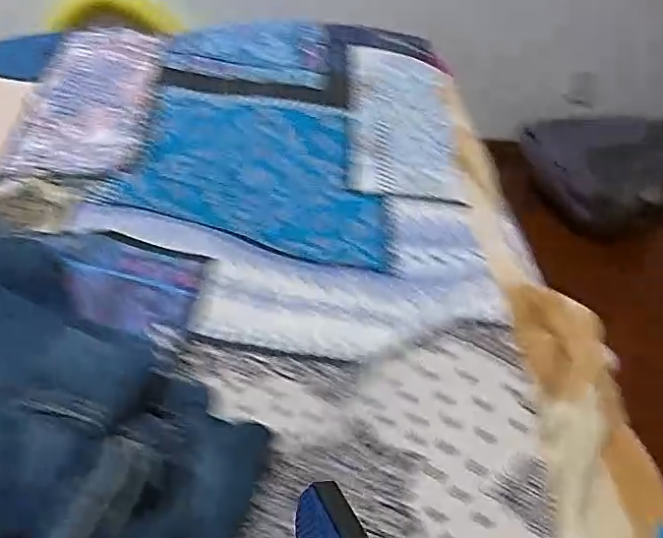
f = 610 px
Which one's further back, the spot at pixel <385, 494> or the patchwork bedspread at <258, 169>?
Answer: patchwork bedspread at <258, 169>
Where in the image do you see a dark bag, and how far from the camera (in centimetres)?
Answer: <603, 169>, 134.3 cm
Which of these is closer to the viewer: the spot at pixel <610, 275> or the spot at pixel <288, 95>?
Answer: spot at pixel <288, 95>
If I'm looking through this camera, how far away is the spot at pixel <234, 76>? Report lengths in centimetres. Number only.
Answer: 68.7
